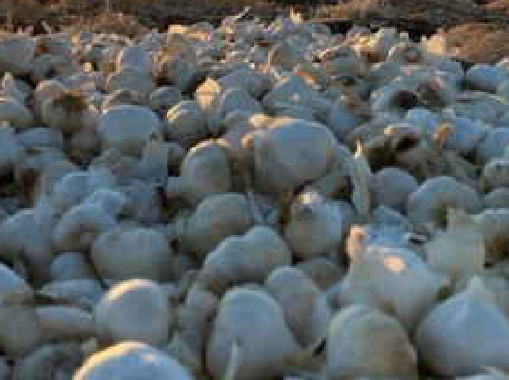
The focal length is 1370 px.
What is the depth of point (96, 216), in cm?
82.4
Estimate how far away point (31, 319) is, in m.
0.69
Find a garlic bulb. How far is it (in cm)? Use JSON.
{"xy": [390, 279], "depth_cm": 69.5}
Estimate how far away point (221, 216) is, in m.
0.83
